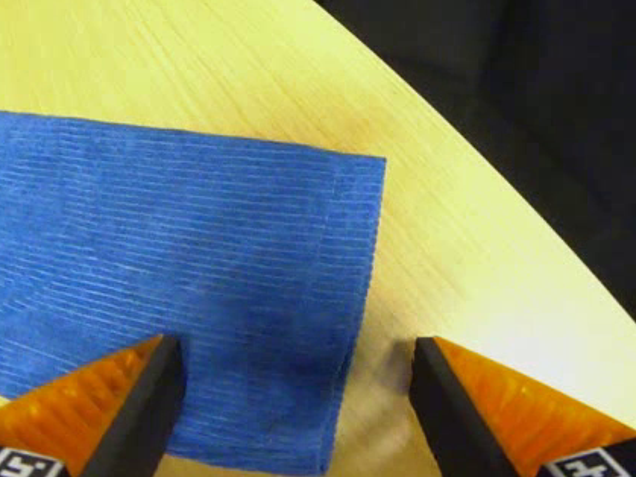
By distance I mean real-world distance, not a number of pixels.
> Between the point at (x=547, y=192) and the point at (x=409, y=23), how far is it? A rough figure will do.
about 35 cm
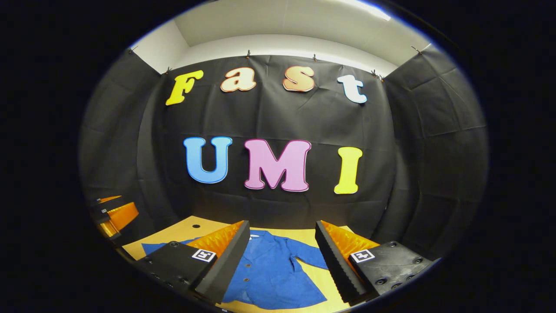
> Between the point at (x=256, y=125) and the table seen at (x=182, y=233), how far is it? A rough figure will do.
about 87 cm
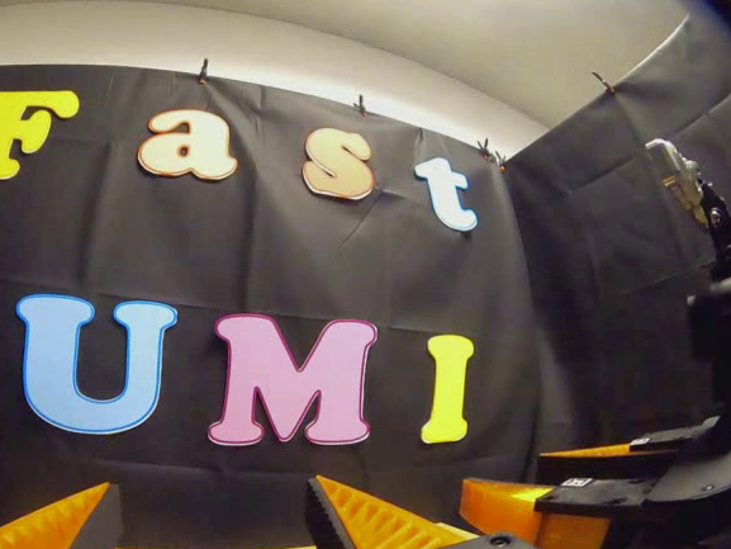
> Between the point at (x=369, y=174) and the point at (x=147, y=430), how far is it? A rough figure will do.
about 83 cm
